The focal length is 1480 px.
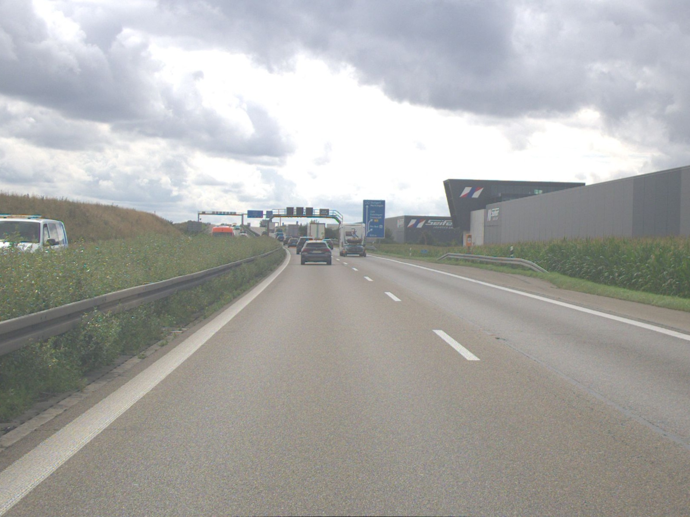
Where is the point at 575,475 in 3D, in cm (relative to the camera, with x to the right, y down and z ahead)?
(151, 142, 970)

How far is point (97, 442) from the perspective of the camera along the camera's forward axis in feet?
36.7

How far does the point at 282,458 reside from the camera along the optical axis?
10.3 meters

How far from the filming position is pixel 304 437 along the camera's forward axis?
452 inches

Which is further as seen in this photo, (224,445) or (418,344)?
(418,344)

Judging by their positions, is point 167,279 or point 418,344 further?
point 167,279

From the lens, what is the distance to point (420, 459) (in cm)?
1033

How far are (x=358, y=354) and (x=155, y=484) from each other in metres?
10.4

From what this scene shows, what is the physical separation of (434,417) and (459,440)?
151 centimetres

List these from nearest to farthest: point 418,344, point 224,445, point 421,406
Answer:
point 224,445 < point 421,406 < point 418,344

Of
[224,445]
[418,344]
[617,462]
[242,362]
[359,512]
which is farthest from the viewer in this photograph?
[418,344]

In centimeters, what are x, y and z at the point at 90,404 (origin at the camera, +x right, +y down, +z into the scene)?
(-238, 136, 1386)

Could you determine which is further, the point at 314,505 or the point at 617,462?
the point at 617,462

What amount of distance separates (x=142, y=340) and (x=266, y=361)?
7.41ft

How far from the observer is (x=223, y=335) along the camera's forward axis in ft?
76.5

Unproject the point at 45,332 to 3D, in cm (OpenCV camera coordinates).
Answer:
(-291, 72, 1433)

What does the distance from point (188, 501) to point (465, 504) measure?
164 centimetres

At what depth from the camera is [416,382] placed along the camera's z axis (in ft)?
52.3

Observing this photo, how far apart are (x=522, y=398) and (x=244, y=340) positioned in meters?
8.47

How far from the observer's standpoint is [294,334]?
77.5 ft

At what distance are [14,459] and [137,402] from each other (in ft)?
12.1

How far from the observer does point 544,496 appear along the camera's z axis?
878 cm

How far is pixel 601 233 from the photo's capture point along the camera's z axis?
69.9 m
